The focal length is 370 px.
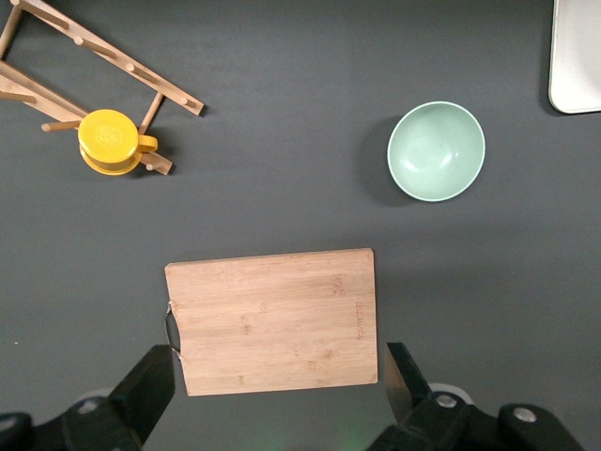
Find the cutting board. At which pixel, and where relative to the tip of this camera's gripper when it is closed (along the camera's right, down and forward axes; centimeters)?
[273,318], offset (-3.8, 8.4, 42.9)

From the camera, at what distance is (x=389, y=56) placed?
1.709 ft

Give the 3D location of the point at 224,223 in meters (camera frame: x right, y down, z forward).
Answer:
(-0.123, -0.010, 0.573)

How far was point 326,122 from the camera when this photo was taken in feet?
1.773

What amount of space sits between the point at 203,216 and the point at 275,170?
13.5 cm

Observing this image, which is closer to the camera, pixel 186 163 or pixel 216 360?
pixel 186 163

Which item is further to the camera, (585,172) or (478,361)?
(478,361)

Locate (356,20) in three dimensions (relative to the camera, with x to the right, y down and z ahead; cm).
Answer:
(7.5, -29.5, 51.0)

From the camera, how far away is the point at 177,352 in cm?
61.7

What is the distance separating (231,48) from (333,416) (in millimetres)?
630

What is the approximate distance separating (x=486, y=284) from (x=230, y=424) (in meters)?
0.510

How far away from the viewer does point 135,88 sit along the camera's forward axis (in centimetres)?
52.9

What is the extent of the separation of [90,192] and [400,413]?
581 mm

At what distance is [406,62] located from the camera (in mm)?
523

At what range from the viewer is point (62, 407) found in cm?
64.4

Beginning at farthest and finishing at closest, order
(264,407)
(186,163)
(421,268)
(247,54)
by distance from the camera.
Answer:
(264,407) > (421,268) > (186,163) > (247,54)

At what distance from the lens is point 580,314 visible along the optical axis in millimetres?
609

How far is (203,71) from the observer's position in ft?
1.719
